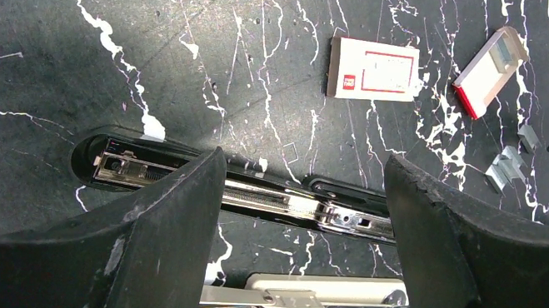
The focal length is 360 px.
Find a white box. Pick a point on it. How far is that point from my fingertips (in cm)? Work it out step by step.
Where the fingertips would meet: pixel (301, 158), depth ≈ 14.9 cm
White box: pixel (374, 68), depth ≈ 24.5 cm
Forward = object depth − fingertip depth = 24.5 − 14.9 = 9.6 cm
Right of the fingertips ≈ 4.8 cm
Down from the fingertips ≈ -5.0 cm
Distance = √(forward² + right² + down²) = √(9.6² + 4.8² + (-5.0)²) = 11.8 cm
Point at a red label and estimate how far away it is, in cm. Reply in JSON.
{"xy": [349, 78], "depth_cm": 23.7}
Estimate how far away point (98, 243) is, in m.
0.061
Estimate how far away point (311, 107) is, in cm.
24.0
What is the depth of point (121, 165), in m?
0.168
